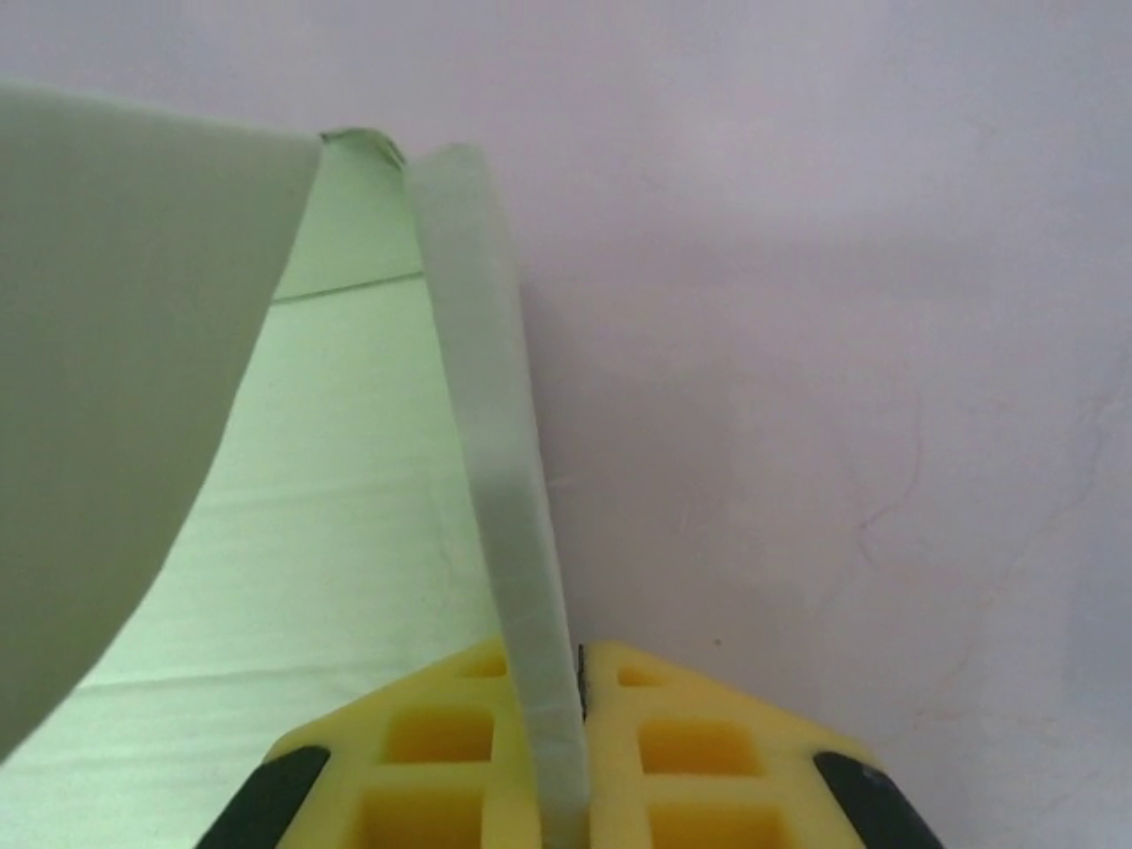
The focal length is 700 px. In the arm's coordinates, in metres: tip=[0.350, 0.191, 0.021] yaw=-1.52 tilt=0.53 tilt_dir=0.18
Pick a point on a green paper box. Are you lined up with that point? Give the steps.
Green paper box: at (336, 513)
Going straight down, the gripper lands at: (576, 656)
Gap right in the picture ~ -0.037 m
Gap up in the picture ~ 0.021 m
Picture right, in the arm's axes = (cos(yaw), sin(yaw)) = (cos(-1.52), sin(-1.52)) = (0.051, -0.999)
Picture up, in the arm's axes = (-sin(yaw), cos(yaw)) = (0.999, 0.051)
Move = gap right * picture right + gap up * picture up = -0.037 * (0.051, -0.999) + 0.021 * (0.999, 0.051) = (0.019, 0.038) m
Target = tip + move = (0.350, 0.191) + (0.019, 0.038) = (0.369, 0.229) m
Distance to move = sqrt(0.019**2 + 0.038**2) = 0.042 m
Lined up (within 0.02 m)? 0.042 >= 0.02, so no
